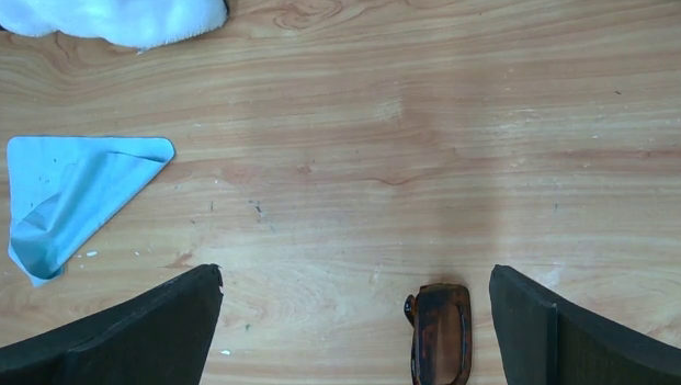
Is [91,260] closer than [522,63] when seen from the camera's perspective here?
No

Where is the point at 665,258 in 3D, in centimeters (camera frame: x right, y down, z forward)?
(18.8, 3.8, 25.8)

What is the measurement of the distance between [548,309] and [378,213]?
8.03 inches

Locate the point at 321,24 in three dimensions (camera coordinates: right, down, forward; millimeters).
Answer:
(-11, -107, 307)

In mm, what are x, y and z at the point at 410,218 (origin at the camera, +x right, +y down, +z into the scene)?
(45, 17, 296)

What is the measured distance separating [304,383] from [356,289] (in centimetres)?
7.7

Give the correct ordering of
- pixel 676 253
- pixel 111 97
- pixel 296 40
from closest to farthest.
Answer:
1. pixel 676 253
2. pixel 296 40
3. pixel 111 97

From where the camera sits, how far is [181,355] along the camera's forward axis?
0.120 m

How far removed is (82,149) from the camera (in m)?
0.355

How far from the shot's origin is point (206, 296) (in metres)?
0.140

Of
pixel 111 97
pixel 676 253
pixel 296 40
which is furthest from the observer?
pixel 111 97

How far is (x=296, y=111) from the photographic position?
31.3 cm

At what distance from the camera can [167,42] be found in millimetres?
307

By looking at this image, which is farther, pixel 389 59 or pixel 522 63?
pixel 389 59

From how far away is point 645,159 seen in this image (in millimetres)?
260

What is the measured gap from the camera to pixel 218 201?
330mm

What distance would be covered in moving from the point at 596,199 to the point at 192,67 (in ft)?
0.896

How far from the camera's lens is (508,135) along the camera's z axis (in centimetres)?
27.9

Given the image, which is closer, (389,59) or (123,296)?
(389,59)

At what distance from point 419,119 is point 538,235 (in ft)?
0.333

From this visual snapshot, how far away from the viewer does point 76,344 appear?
0.278 ft

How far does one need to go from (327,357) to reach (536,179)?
177 mm

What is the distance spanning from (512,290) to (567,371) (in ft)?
0.121
